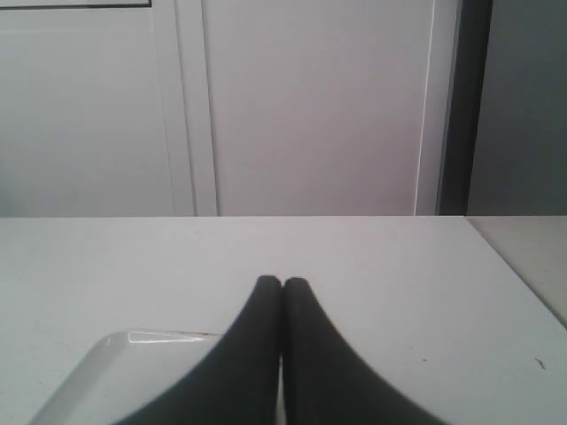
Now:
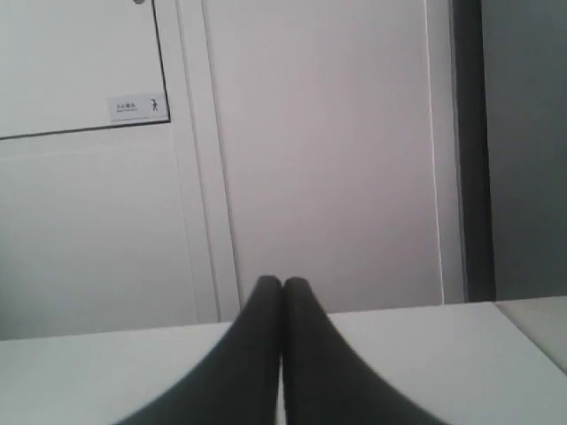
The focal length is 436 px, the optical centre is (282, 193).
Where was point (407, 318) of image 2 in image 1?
[380, 222]
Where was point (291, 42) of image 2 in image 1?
out of view
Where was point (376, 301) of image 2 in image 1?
[350, 207]
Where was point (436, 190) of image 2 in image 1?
[425, 101]
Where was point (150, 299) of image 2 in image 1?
[125, 187]
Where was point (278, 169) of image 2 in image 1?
[265, 63]
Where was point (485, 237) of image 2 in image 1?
[466, 153]
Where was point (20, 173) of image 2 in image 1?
out of view
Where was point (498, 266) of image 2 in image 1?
[473, 182]
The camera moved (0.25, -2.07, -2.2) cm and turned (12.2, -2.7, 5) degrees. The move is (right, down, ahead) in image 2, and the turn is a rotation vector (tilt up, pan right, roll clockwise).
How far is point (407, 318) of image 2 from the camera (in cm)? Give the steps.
In image 1: (380, 222)
Lens distortion: small
With the camera's turn undone = (380, 222) rotated by (-12.2, 2.7, -5) degrees = (412, 309)
Parallax in y = 309 − 318 = -9 px, too small to triangulate
Estimated depth ≈ 70.8 cm
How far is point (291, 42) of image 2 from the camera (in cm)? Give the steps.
In image 1: out of view, so can't triangulate
Estimated depth ≈ 106.7 cm
